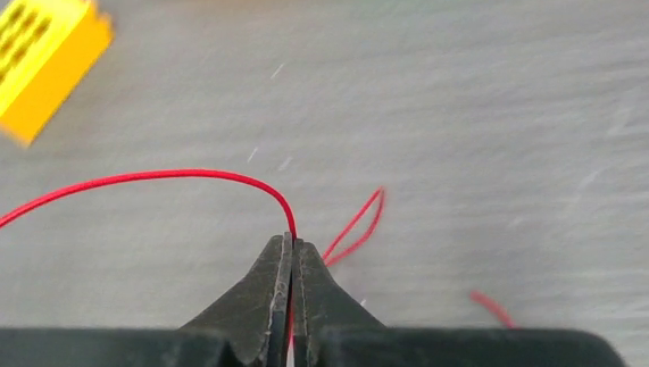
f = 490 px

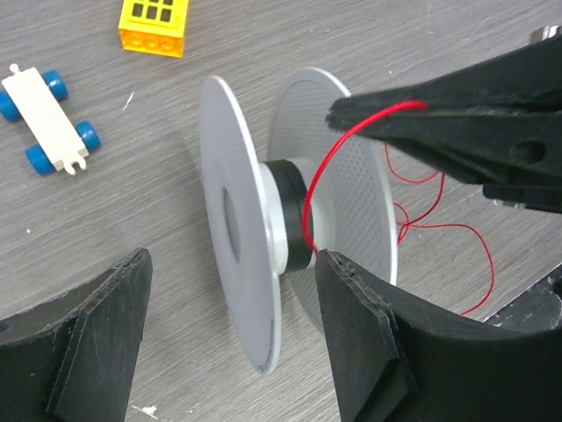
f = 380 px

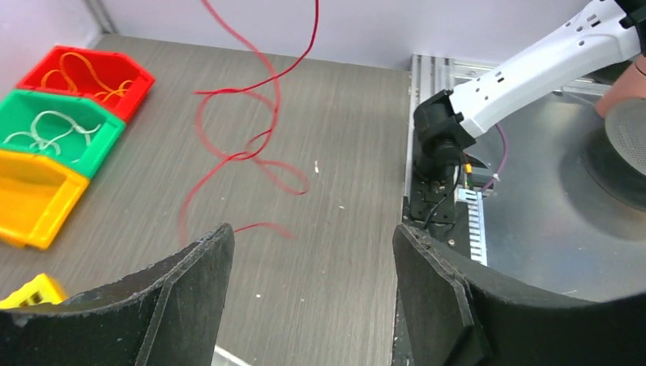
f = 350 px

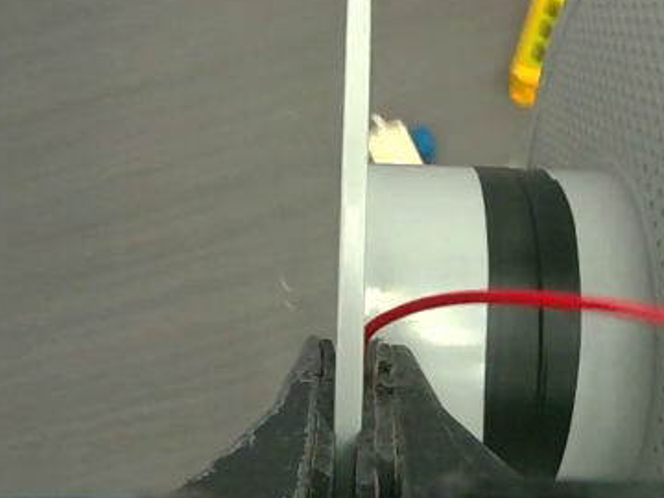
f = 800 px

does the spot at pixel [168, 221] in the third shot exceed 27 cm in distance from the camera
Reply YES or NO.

YES

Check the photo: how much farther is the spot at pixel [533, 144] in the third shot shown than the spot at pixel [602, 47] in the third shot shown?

27.3 cm

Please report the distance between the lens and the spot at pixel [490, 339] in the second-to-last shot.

6.8 cm

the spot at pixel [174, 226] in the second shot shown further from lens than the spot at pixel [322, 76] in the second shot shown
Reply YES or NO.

YES

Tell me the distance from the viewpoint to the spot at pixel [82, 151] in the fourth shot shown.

64.8 cm

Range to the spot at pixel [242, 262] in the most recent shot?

59.0 cm

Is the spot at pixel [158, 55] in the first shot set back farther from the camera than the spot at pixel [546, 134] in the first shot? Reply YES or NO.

YES

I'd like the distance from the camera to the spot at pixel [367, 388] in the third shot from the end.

9.4 cm

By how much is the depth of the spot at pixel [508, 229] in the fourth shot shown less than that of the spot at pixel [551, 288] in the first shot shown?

6.4 cm

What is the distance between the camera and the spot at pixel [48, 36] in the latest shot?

70.1 cm

